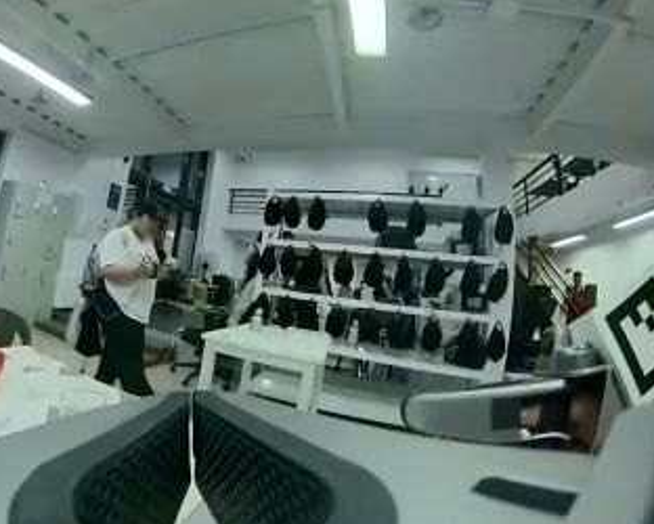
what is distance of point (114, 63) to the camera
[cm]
207.8
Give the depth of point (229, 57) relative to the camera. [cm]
228.8
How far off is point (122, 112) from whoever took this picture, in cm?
291.6
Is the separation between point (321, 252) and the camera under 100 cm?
Nope
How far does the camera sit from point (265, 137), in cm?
345.3
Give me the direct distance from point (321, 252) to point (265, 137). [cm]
163.4
